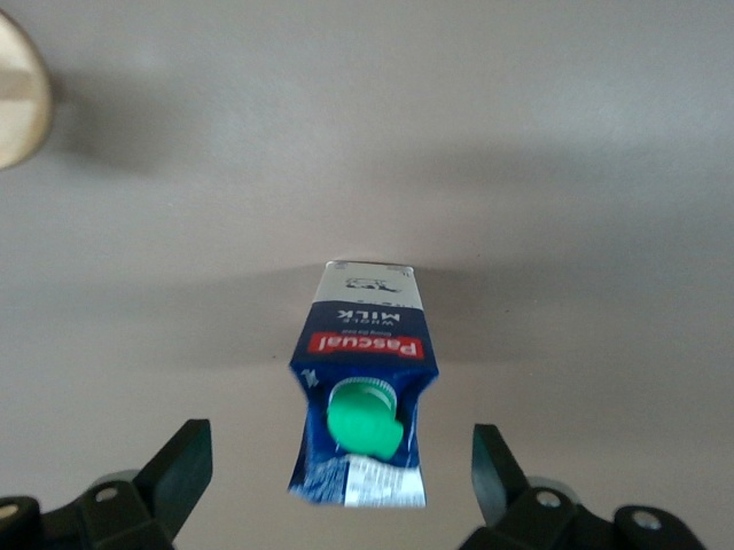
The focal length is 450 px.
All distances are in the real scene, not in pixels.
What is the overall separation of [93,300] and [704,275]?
0.548 meters

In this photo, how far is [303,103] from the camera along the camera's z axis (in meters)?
0.351

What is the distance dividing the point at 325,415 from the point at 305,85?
259mm

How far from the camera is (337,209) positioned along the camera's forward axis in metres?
0.375

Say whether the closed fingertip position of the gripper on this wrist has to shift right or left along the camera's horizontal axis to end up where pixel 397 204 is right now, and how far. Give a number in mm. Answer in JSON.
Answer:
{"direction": "right", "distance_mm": 33}

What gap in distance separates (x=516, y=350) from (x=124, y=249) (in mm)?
363

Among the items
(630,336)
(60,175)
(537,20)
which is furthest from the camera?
(630,336)

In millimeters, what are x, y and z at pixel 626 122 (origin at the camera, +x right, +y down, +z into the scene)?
(207, -127, 355)

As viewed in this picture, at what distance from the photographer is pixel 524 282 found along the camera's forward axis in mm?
394

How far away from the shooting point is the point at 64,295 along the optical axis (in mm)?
397

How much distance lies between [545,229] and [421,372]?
22.8 cm

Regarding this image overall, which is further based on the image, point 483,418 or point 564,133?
point 483,418

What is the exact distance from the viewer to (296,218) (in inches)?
14.86

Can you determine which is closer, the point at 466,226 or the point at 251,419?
the point at 466,226

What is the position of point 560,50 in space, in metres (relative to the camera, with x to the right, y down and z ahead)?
(0.147, -0.177, 0.341)

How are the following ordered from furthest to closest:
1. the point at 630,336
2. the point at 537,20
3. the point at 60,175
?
the point at 630,336, the point at 60,175, the point at 537,20

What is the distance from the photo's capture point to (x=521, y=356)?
16.31 inches

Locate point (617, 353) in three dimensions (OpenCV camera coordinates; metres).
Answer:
(0.231, 0.069, 0.414)

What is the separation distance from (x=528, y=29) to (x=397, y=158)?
13.8 cm

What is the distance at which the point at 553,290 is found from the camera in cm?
39.6

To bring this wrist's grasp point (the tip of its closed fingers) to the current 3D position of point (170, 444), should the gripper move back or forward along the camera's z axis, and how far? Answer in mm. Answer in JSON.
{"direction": "back", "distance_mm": 32}

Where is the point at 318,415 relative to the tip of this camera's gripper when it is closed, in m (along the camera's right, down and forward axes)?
(-0.014, 0.001, 0.044)

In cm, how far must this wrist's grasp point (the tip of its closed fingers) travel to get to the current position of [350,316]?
10.5

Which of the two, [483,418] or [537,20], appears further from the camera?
[483,418]

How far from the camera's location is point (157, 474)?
117 mm

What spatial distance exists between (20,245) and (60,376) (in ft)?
0.419

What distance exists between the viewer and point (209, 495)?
1.513 feet
